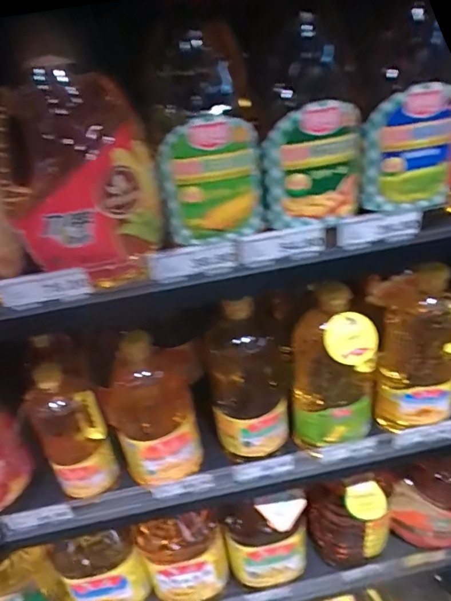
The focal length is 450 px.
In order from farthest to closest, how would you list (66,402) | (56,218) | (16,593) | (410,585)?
(410,585), (16,593), (66,402), (56,218)

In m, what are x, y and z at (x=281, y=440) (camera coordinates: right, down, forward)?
(0.086, 0.217, 0.692)

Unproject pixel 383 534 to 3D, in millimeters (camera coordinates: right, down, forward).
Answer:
(311, 461, 880)

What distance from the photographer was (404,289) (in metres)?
0.63

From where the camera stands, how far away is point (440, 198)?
1.637 ft

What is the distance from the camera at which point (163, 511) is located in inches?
26.86

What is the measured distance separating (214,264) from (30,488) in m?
0.47

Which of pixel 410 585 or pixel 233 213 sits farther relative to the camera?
pixel 410 585

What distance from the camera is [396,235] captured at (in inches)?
19.54

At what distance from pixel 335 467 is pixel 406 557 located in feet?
1.31

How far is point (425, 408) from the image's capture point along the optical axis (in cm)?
67.8

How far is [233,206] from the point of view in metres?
0.47

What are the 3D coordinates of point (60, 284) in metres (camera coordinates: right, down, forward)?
(-0.170, -0.017, 0.462)

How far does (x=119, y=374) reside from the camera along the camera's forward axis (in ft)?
2.00

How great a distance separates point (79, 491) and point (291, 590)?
515 millimetres

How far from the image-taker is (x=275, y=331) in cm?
78.8

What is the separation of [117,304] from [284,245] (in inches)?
7.59

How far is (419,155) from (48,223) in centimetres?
38.4

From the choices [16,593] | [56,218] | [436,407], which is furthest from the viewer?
[16,593]

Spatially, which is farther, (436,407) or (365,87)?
(436,407)

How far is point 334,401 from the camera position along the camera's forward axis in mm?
666

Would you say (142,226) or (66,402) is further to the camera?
(66,402)

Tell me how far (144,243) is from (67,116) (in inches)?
5.46
